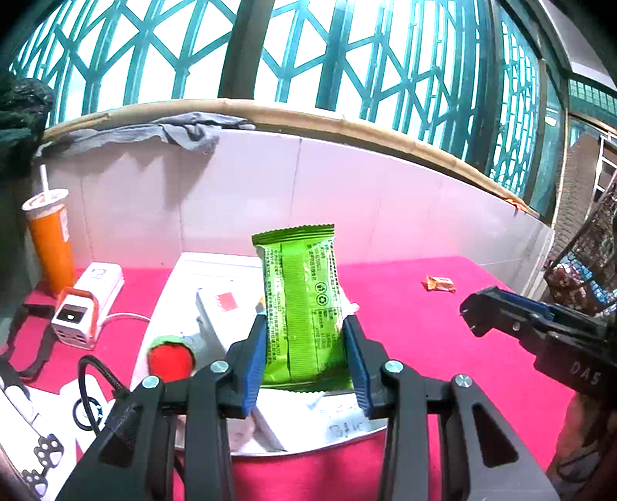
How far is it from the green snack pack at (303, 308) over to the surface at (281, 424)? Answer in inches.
About 5.1 inches apart.
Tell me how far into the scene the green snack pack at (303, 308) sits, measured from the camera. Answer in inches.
About 4.6 inches from the camera.
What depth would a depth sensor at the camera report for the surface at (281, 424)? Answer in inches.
I'd say 6.6 inches.
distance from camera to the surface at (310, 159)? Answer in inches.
The surface at (310, 159) sits about 15.3 inches away.
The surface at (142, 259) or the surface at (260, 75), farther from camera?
The farther one is the surface at (260, 75).
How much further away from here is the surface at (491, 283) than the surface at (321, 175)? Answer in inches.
I'd say 6.0 inches.
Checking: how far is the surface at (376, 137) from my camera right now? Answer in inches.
17.4 inches or so.
